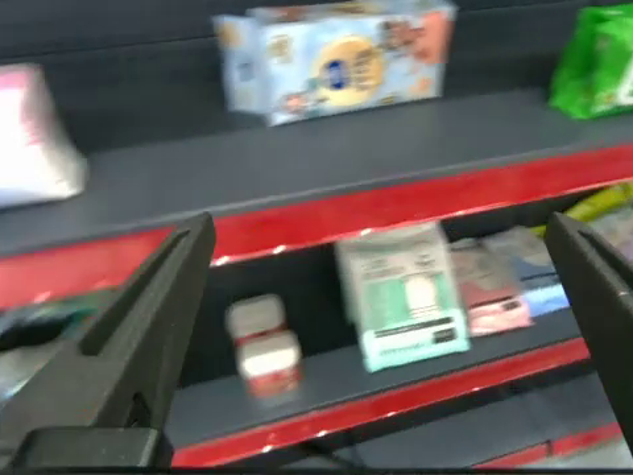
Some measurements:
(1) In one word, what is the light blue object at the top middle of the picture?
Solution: Box
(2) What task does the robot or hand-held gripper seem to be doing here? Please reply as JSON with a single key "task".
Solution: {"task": "reaching toward shelves of packaged goods, possibly to pick or place an item"}
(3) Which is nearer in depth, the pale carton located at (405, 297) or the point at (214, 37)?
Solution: the point at (214, 37)
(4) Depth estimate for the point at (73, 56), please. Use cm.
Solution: 58.3 centimeters
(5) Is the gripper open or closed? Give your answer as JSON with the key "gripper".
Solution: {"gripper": "open"}
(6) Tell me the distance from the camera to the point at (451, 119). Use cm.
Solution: 49.1 centimeters
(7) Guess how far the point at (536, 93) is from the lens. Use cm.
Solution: 51.6 centimeters
